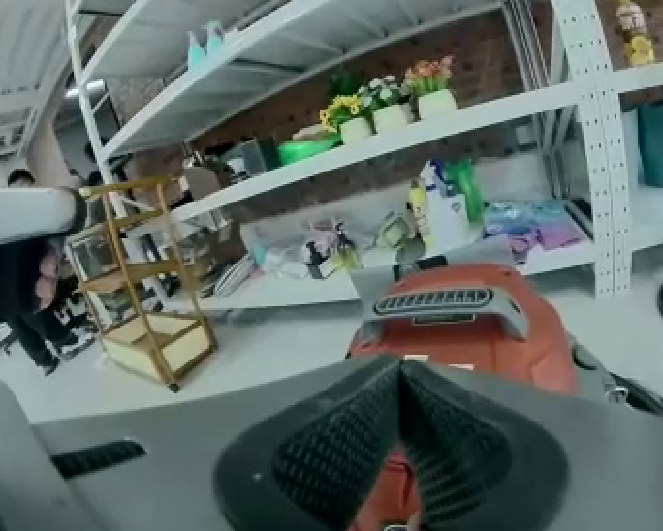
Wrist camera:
Estimate how far from the lens pixel (582,113) is. Report lengths in centimeters. Answer in JSON.
Answer: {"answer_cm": 45.2}
Of the two, pixel (541,10) and pixel (654,367), which is closest to the camera? Answer in JSON.
Answer: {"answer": "pixel (654,367)"}
Along the viewing direction, how far away is pixel (574,188)? Report lengths in centimeters. Answer in JSON.
Answer: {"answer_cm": 95.9}
Give me the range from the camera to pixel (245,80). Report lengths in centimeters. Answer in JSON.
Answer: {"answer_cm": 110.9}
Estimate the true distance between pixel (233,349) and pixel (574,188). Report lengths in centimeters. Answer in JSON.
Answer: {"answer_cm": 166.4}
How far is pixel (233,349) from me, looking through this camera? Report lengths in centimeters. Answer in JSON.
Answer: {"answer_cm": 131.6}
Not the pixel distance, the real one: how far is pixel (582,113) from pixel (276,291)? Report lengths in centimeters. Answer in JSON.
Answer: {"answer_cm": 117.7}
